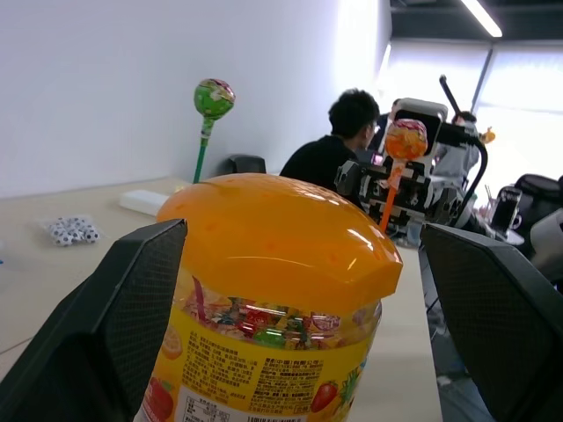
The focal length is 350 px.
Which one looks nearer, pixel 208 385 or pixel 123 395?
pixel 123 395

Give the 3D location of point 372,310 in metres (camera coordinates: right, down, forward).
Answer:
(0.047, 0.051, 0.178)

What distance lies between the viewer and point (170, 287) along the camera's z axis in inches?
3.42

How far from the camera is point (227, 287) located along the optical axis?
0.149 meters

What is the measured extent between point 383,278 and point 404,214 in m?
0.156

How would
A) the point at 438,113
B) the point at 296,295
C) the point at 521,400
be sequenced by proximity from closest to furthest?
the point at 521,400
the point at 296,295
the point at 438,113

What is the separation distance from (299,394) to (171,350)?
0.212 feet

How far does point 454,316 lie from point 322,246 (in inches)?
2.90

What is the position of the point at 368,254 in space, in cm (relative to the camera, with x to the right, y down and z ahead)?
(3.9, 1.9, 15.7)

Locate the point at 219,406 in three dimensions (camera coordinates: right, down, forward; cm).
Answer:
(-2.9, 9.0, 16.0)

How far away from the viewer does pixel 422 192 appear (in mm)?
295

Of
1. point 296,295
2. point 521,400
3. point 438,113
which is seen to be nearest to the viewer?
point 521,400

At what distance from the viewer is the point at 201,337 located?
0.156 metres

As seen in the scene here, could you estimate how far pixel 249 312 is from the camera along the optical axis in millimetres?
153

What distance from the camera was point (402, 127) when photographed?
0.218 meters

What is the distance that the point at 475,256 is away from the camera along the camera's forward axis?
0.076m

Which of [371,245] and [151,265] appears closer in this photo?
[151,265]

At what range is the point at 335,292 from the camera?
147 mm

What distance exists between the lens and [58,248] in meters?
0.465

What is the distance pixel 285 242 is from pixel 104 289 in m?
0.095

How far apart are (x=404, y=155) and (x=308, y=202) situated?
0.292 ft

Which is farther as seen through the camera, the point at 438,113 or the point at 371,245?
the point at 438,113
